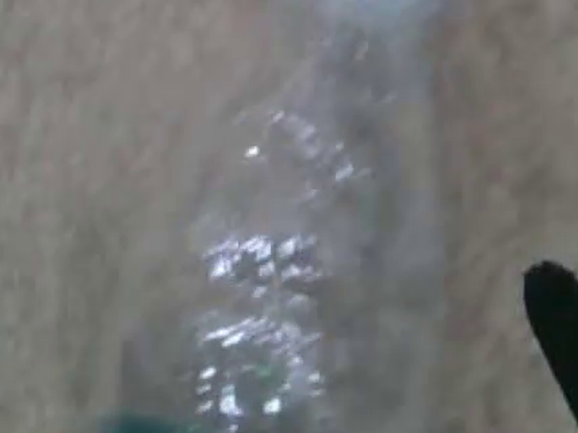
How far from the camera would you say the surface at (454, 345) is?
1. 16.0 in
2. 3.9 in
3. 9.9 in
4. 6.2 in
4.
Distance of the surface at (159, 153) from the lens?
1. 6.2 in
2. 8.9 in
1.
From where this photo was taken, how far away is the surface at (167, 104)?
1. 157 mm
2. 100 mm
1.
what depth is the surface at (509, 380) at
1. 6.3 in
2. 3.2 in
1.
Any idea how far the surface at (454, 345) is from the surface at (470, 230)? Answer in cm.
2.0 cm.
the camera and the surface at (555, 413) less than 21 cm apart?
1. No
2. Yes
2.
